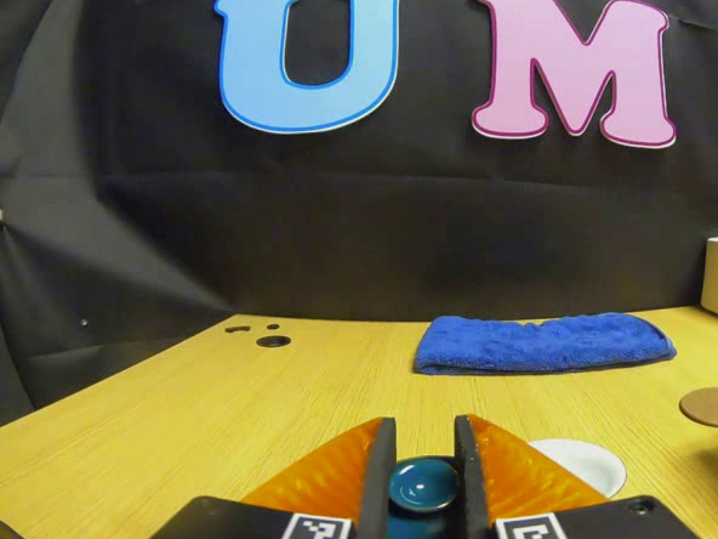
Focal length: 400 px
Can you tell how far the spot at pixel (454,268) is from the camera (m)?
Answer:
0.599 meters
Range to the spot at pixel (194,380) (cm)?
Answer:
43.0 centimeters
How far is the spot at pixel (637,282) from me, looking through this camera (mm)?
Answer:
556 millimeters
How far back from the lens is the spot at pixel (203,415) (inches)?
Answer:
13.5 inches
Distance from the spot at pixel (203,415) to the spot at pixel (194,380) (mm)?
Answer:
97 millimeters
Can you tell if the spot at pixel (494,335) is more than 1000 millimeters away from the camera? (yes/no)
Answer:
no
